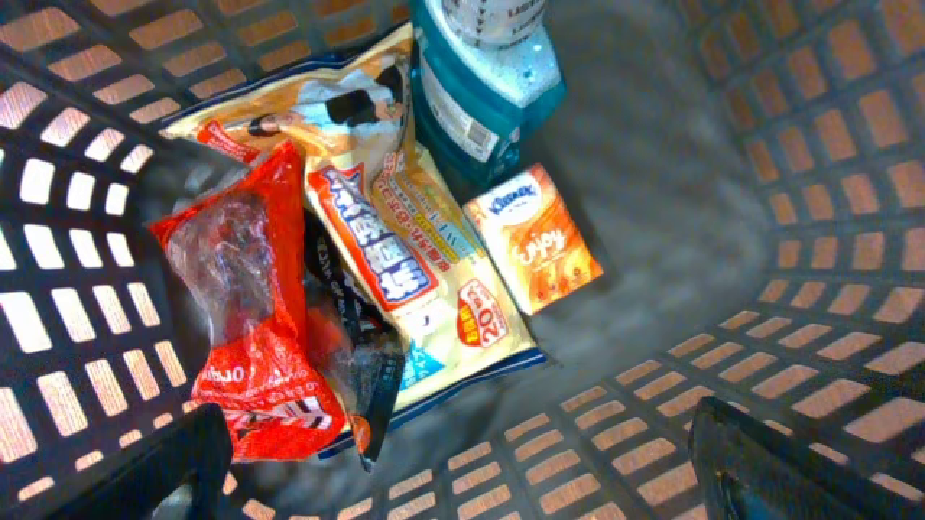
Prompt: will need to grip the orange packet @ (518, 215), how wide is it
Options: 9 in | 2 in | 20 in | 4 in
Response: 2 in

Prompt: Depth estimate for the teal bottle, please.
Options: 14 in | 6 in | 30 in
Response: 6 in

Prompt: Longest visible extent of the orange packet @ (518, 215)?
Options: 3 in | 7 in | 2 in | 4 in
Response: 3 in

